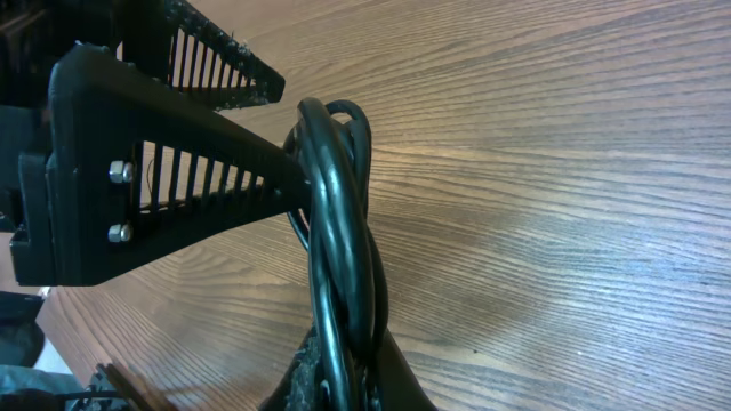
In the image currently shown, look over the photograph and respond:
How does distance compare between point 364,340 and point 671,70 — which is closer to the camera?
point 364,340

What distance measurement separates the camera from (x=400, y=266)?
0.329 m

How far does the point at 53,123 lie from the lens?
8.2cm

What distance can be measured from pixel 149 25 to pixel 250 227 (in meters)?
0.323

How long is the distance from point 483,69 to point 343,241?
33.5cm

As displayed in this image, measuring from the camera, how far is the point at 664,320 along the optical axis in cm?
21.7

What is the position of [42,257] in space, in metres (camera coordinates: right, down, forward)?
(-0.086, 0.014, 0.099)

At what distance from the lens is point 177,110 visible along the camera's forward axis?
9.6cm

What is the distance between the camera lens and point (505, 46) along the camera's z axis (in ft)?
1.133

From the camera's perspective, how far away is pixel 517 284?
10.61 inches

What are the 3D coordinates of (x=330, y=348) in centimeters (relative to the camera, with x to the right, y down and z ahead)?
(-0.6, 2.8, 7.1)

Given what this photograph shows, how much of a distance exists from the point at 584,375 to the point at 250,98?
0.261m

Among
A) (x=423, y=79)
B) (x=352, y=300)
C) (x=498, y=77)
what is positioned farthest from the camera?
(x=423, y=79)

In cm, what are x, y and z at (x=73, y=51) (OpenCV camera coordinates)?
(-6.5, -3.4, 8.3)

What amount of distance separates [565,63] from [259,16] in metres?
0.556

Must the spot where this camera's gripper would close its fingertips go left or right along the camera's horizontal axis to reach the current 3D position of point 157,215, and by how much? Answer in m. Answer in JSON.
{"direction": "left", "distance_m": 0.066}

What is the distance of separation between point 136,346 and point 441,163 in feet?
1.654

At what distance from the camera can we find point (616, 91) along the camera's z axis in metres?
0.275

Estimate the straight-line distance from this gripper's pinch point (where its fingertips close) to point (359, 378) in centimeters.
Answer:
2.6

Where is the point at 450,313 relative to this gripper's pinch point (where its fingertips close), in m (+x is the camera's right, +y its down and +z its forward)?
(0.070, 0.051, 0.196)

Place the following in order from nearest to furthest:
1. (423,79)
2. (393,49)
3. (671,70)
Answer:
(671,70) < (423,79) < (393,49)

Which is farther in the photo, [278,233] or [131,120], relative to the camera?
[278,233]

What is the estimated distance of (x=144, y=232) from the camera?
4.51 inches

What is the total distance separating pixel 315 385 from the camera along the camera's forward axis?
2.48 inches

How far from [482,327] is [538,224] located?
87mm

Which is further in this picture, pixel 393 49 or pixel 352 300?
pixel 393 49

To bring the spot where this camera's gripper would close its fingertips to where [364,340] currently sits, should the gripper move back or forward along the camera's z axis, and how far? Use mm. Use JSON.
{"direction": "back", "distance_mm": 22}
